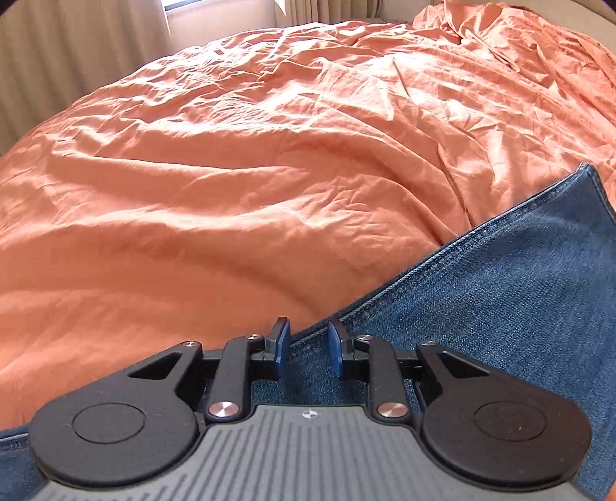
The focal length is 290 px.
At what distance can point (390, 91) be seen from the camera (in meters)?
0.285

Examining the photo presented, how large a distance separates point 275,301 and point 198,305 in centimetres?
4.7

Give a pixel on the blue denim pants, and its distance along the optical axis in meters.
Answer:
[501, 308], 0.146 meters

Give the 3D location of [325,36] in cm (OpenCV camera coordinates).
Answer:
(4.1, -50.0, 51.4)

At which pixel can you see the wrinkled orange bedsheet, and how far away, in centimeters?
[231,174], 22.1 centimeters

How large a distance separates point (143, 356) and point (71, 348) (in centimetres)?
6.3

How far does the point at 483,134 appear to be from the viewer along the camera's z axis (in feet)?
0.865

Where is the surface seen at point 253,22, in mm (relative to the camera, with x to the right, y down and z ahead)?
(-275, -1205, 1096)

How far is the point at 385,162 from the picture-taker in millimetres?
227

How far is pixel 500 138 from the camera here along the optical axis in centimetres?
25.3

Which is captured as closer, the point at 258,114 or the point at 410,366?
the point at 410,366

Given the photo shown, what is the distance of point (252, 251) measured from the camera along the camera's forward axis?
0.595 feet

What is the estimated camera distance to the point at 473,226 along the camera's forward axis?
19.6 cm

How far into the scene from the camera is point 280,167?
0.225 meters

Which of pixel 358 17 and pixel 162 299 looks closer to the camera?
pixel 162 299

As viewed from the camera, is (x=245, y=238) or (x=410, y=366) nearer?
(x=410, y=366)

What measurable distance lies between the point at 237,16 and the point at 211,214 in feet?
4.838

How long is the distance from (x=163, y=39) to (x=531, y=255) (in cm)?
141.0

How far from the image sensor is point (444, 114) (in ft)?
0.943
